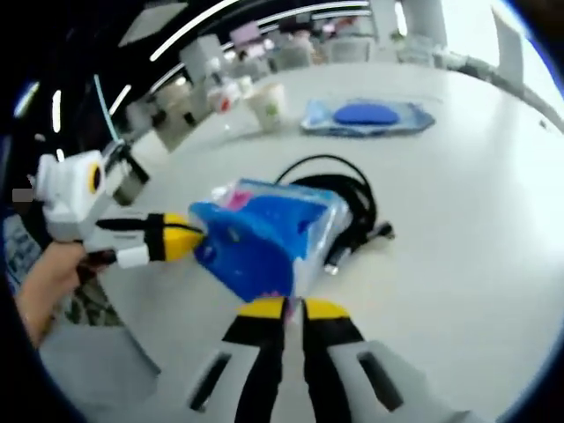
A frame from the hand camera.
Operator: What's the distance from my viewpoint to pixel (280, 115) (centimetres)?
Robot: The camera sees pixel (280, 115) at a depth of 29.5 centimetres.
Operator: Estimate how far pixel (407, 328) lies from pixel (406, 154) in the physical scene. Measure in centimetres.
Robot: A string stretched from pixel (406, 154) to pixel (407, 328) would measure 19.5 centimetres.
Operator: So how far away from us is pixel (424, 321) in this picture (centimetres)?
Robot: Looking through the camera, pixel (424, 321) is about 9.2 centimetres away.
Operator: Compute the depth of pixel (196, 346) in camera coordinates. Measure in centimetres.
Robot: Pixel (196, 346) lies at roughly 12.5 centimetres from the camera.
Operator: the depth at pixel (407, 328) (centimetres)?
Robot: From where the picture was taken, pixel (407, 328) is about 9.5 centimetres away.
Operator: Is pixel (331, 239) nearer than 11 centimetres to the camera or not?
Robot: No
